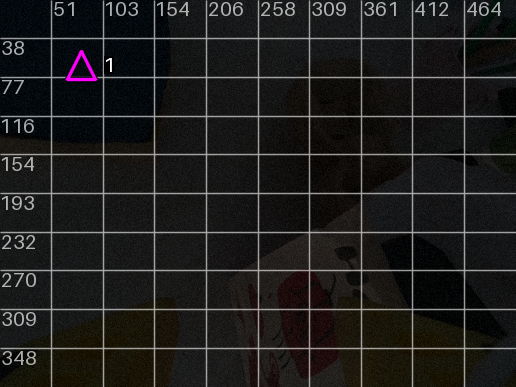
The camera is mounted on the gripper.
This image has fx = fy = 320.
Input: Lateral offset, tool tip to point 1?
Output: Left 6.8 in.
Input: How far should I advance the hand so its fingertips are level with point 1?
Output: 10.7 in.
